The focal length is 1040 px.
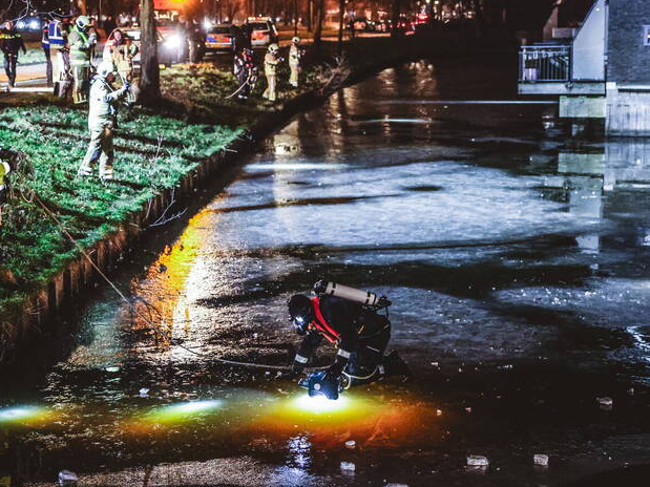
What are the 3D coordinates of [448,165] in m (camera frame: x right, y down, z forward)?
(2.55, -1.61, 21.33)

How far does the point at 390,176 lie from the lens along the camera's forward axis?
784 inches

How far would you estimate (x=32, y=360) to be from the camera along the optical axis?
9.53m

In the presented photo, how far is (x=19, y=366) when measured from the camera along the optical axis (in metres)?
9.37

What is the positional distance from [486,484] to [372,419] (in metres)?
1.36

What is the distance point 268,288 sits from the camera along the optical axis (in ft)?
38.5

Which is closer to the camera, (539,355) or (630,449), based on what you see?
(630,449)

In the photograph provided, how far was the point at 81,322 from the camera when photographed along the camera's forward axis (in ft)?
35.1

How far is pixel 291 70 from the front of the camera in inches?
1480

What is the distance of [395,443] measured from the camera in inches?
289

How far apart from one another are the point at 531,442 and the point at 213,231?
8.46m

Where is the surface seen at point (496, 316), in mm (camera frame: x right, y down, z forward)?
(1731, 737, 10496)

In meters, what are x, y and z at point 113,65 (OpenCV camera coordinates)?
(-3.41, -2.88, 16.86)

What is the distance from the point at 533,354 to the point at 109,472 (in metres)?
4.07

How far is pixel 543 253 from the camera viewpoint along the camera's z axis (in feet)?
43.6

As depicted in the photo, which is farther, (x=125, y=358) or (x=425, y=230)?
(x=425, y=230)

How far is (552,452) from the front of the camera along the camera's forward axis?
7160 mm

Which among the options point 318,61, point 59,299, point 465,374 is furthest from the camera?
point 318,61

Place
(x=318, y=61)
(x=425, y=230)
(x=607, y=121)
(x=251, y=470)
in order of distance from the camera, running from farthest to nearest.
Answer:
(x=318, y=61)
(x=607, y=121)
(x=425, y=230)
(x=251, y=470)

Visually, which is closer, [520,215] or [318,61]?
[520,215]

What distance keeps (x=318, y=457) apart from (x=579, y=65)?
97.4 ft

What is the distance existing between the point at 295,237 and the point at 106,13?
64073mm

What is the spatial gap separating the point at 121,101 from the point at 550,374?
58.6 feet
